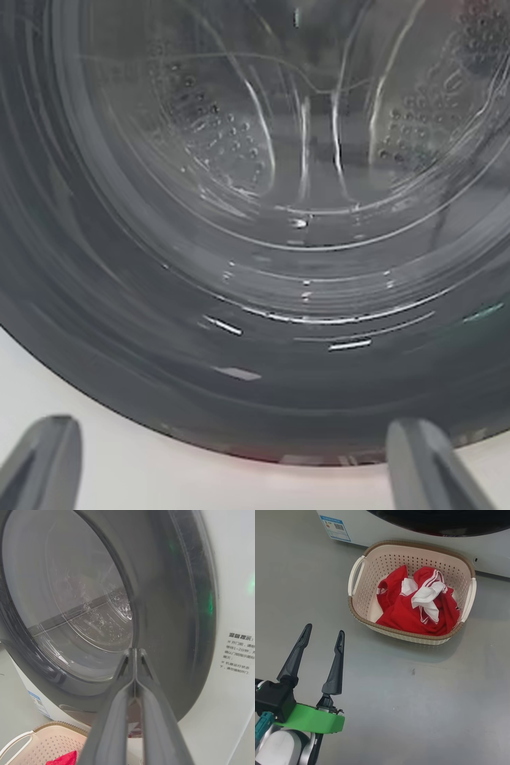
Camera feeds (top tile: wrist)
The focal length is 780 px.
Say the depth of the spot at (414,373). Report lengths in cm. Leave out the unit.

46.3

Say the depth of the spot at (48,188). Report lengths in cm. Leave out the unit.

45.4

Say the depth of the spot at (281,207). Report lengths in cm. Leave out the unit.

49.8

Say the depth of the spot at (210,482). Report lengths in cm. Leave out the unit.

55.4

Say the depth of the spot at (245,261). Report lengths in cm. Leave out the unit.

51.4

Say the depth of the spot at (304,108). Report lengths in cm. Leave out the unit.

47.3

